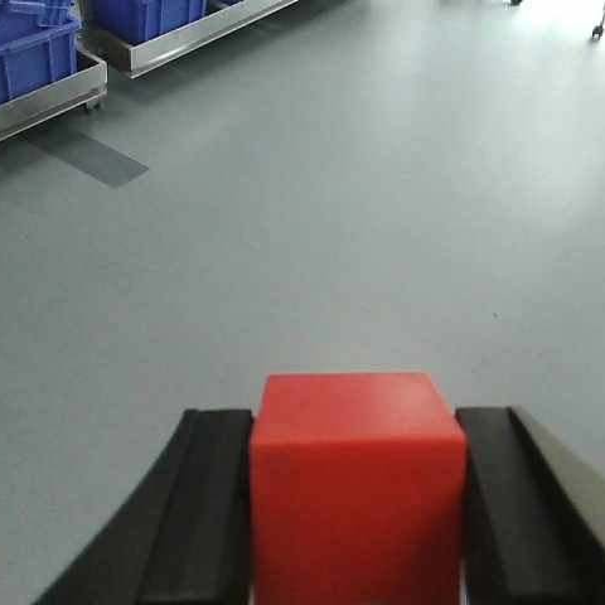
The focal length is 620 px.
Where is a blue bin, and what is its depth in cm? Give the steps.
Location: (136, 22)
Endpoints: (97, 22), (188, 22)
Apparent span = 188 - 97 = 91 px
True span ≈ 27.9 cm
Distance = focal length × true span / apparent span = 620 × 27.9 / 91 = 190.1 cm
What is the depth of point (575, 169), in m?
2.111
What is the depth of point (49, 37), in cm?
161.3
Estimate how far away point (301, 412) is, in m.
0.110
